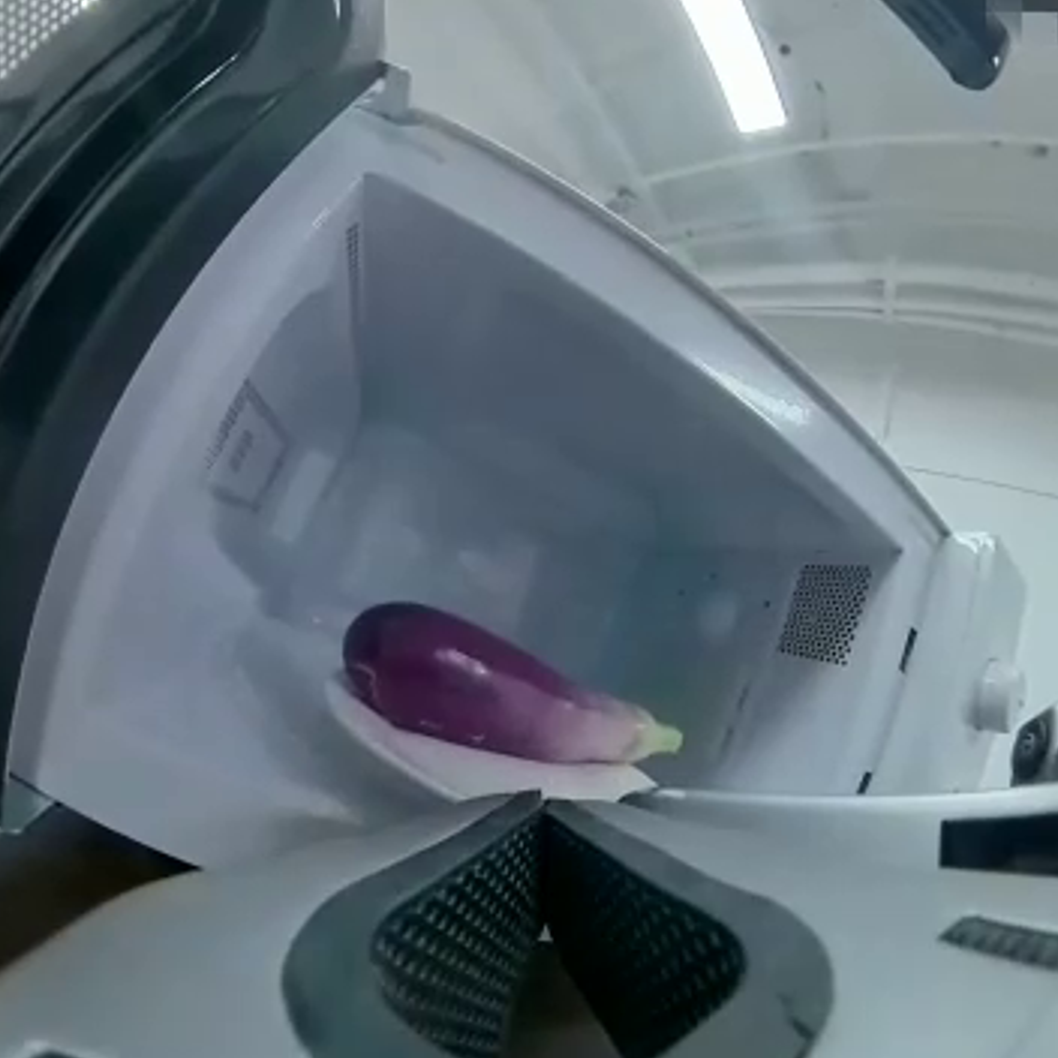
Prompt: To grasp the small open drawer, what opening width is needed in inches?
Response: not in this picture

Prompt: Find a purple eggplant and give the pixel.
Response: column 485, row 680

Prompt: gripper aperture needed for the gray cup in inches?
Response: no gray cup in view

